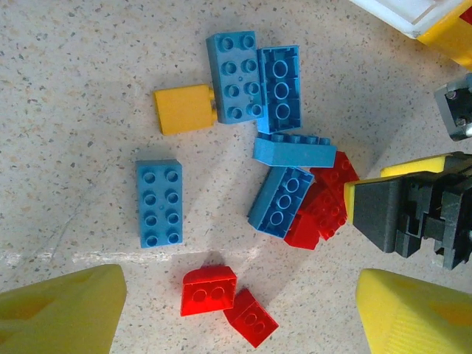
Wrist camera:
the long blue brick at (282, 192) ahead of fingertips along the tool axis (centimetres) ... 15
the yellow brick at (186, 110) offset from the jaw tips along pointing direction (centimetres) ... 14
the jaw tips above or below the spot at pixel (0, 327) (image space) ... above
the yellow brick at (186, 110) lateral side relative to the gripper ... left
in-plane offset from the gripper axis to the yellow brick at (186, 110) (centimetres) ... 4 to the left; 2 up
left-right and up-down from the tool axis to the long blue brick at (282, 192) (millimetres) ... 37 to the right; 55 down
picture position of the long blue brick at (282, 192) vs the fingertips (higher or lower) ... higher
